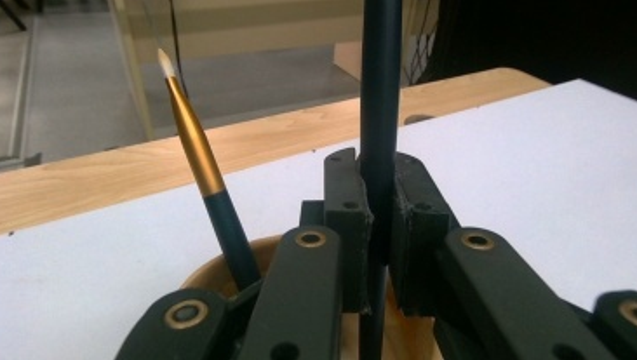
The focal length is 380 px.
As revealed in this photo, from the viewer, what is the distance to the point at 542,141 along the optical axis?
34.0cm

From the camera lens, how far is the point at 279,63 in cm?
222.6

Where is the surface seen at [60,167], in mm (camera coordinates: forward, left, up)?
(303, 203, 10)

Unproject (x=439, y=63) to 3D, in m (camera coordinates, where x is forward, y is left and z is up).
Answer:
(1.389, -0.452, 0.435)

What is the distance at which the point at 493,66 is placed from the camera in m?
1.257

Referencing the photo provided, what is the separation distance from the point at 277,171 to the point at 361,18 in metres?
1.490

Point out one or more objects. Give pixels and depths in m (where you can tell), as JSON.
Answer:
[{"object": "brush", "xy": [380, 101], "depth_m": 0.088}, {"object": "light wooden cup", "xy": [204, 273]}]

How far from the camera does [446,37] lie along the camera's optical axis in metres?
1.327

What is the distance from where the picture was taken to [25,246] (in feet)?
0.703

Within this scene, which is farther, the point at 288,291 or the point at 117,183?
the point at 117,183

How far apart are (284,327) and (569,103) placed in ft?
1.532

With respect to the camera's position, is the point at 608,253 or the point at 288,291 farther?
the point at 608,253

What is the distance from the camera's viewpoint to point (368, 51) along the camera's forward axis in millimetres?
87

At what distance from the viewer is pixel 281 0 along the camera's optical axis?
140.7 cm

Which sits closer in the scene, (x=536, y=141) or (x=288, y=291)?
(x=288, y=291)

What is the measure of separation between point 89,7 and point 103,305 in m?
3.591

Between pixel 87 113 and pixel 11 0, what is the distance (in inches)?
81.49

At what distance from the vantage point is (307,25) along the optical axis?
1.511 meters
